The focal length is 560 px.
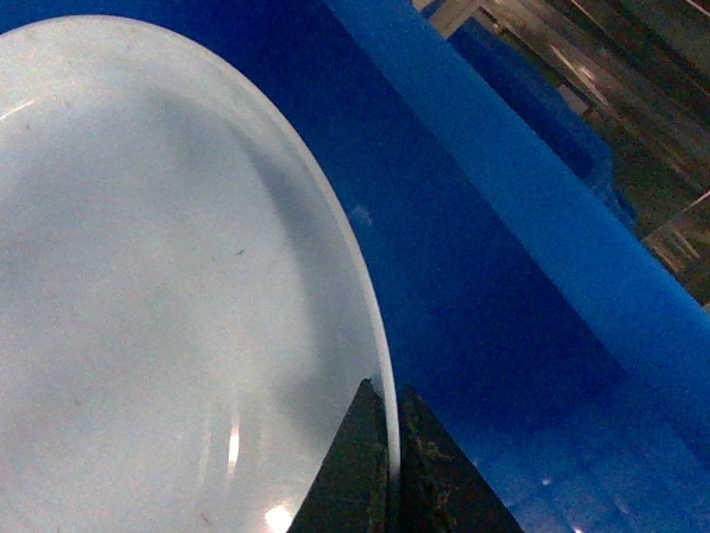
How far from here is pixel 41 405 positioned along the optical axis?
140mm

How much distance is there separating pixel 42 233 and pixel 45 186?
0.50 inches

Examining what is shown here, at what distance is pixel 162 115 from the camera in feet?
0.416

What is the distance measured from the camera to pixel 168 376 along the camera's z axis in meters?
0.127

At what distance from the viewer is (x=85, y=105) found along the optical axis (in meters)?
0.137

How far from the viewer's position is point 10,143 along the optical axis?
14.8 centimetres

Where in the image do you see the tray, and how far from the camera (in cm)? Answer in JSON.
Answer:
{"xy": [115, 314], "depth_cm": 13.5}

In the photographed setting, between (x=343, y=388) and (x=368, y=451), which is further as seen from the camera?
(x=343, y=388)

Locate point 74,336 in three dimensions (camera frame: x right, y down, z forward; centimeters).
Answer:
(-7.1, 1.8, 13.9)

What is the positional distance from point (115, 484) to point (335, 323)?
72mm

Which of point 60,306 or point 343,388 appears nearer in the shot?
point 343,388

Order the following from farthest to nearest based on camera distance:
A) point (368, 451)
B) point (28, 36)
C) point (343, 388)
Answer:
1. point (28, 36)
2. point (343, 388)
3. point (368, 451)

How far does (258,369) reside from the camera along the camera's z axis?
118 millimetres

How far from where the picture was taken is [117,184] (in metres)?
0.136

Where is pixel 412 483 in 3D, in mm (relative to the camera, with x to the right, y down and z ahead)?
(8, 31, 79)

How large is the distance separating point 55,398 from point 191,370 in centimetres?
4.3

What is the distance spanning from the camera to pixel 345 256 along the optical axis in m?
0.096
